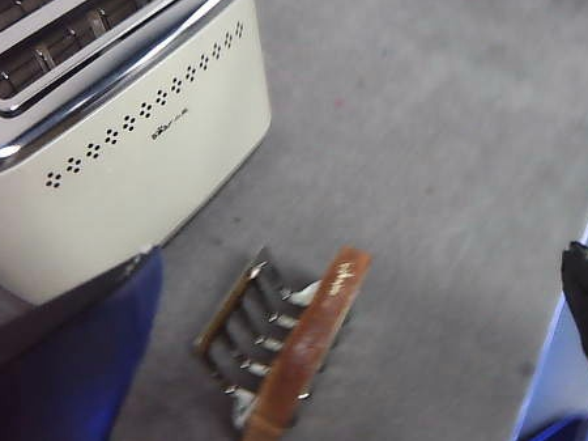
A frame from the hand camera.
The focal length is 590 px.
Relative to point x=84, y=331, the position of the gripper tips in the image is higher.
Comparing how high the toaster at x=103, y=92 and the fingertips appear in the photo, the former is higher.
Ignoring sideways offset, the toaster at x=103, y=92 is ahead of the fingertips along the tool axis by 21.2 cm.
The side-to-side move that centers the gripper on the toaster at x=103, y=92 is 14.8 cm left.
